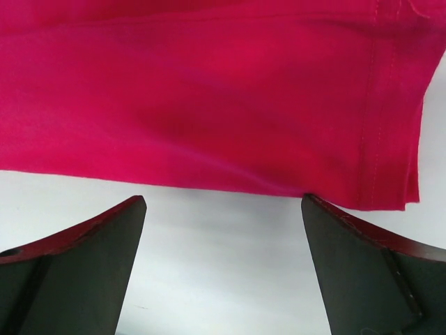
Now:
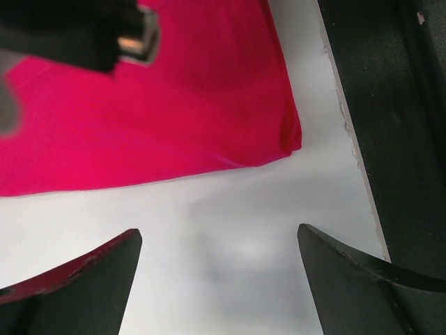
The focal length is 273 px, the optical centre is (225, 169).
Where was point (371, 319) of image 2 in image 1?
on the gripper
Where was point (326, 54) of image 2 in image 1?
out of view
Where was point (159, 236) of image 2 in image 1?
[205, 253]
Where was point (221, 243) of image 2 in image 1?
[280, 268]
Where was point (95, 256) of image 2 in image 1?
on the gripper
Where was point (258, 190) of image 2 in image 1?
hidden
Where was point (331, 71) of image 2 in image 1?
out of view
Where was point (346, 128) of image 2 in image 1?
out of view
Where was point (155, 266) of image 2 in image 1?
[197, 274]
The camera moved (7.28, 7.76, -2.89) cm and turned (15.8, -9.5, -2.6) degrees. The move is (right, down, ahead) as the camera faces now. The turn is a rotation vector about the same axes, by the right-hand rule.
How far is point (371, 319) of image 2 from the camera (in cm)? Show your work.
In image 1: it moves with the camera, so can't triangulate
Depth by eye ≈ 8.0 cm
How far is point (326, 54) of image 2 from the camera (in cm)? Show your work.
In image 1: out of view, so can't triangulate
Depth by eye ≈ 13.0 cm
